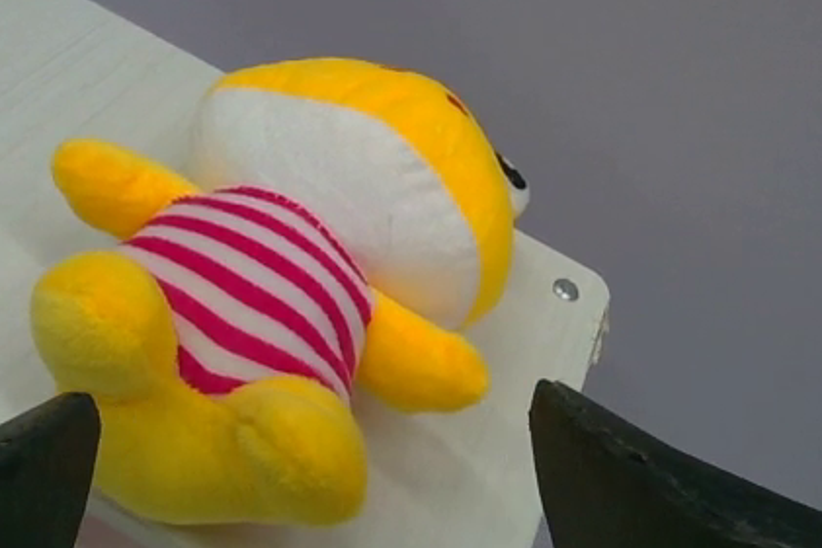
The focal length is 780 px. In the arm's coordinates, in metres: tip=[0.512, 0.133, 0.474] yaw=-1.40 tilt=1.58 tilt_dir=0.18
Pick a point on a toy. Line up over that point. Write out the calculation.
Toy: at (338, 234)
Where the gripper would land: (274, 482)
Gap right in the image ~ 0.015 m
Gap up in the image ~ 0.082 m
Image right, in the arm's axes = (cos(yaw), sin(yaw)) = (cos(-1.40), sin(-1.40)) = (0.170, -0.985)
Image up, in the arm's axes = (-sin(yaw), cos(yaw)) = (0.985, 0.170)
Move = gap right * image right + gap up * image up = 0.015 * (0.170, -0.985) + 0.082 * (0.985, 0.170) = (0.083, -0.001) m
Target = tip + move = (0.512, 0.133) + (0.083, -0.001) = (0.595, 0.132) m
Distance to move = sqrt(0.083**2 + (-0.001)**2) = 0.083 m
Lined up already (within 0.02 m)? 0.083 >= 0.02, so no
